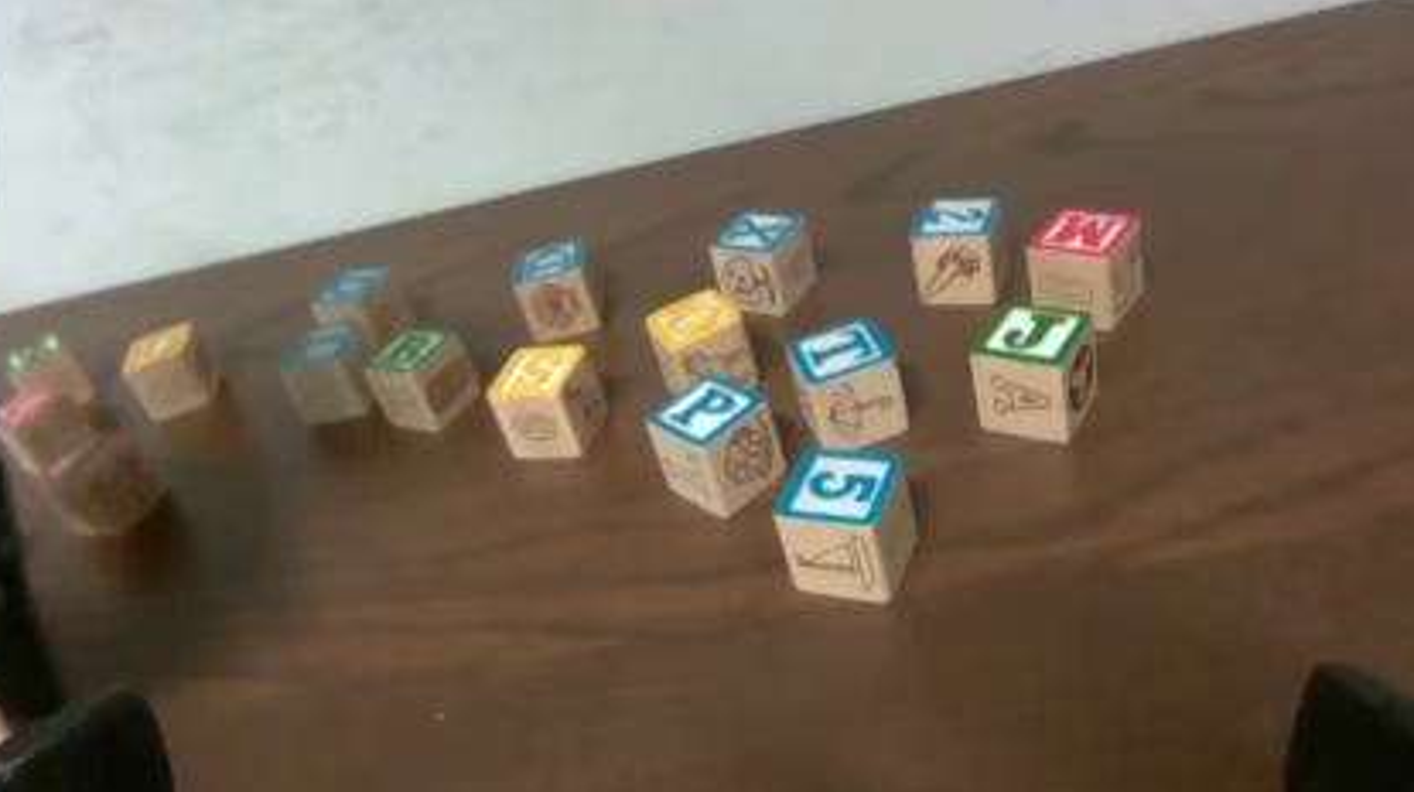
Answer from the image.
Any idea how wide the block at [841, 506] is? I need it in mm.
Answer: Maybe 39mm.
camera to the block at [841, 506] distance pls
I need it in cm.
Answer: The depth is 30.3cm.
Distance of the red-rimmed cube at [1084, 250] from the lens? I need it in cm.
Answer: It's about 37.6cm away.
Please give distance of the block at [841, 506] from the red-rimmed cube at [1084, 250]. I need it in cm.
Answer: That's roughly 14.1cm.
